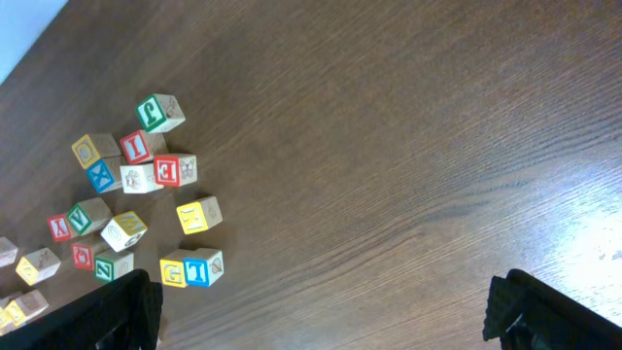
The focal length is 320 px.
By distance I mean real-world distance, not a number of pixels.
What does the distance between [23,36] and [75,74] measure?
0.07m

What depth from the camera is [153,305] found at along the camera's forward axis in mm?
88

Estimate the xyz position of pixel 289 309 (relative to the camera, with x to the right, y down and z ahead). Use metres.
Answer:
(-0.021, 0.150, 0.349)

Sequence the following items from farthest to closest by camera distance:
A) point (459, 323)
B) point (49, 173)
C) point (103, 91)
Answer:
1. point (49, 173)
2. point (103, 91)
3. point (459, 323)

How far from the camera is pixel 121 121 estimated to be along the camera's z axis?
36.8 centimetres

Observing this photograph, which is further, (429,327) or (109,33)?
(109,33)

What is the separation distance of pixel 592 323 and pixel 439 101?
23.9 centimetres

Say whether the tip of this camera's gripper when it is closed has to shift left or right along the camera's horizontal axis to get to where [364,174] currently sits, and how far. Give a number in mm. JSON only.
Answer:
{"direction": "right", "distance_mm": 54}

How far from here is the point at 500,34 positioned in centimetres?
25.4

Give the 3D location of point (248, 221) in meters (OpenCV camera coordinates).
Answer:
(-0.065, 0.051, 0.345)

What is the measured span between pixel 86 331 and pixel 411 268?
28.9 cm

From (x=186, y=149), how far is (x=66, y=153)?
0.18 metres

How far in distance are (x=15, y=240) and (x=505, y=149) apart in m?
0.63

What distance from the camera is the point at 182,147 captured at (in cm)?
35.2

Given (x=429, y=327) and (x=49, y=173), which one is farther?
(x=49, y=173)

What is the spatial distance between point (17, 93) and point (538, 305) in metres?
0.56

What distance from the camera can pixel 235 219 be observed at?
0.35 meters

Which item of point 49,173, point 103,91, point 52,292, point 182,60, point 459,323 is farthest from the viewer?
point 52,292

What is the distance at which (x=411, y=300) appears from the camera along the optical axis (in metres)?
0.31

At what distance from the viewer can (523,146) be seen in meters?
0.26

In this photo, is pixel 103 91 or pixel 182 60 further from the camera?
pixel 103 91

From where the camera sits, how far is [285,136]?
1.041ft

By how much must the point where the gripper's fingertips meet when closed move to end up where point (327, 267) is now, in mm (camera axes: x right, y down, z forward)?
(20, 63, 234)

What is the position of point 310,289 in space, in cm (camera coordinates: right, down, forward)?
(0.2, 12.3, 33.8)

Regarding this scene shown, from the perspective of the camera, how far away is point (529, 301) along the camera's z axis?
0.07 meters

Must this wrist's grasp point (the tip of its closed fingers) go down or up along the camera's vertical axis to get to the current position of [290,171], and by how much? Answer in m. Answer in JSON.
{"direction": "up", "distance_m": 0.037}

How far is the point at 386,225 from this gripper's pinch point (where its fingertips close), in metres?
0.22
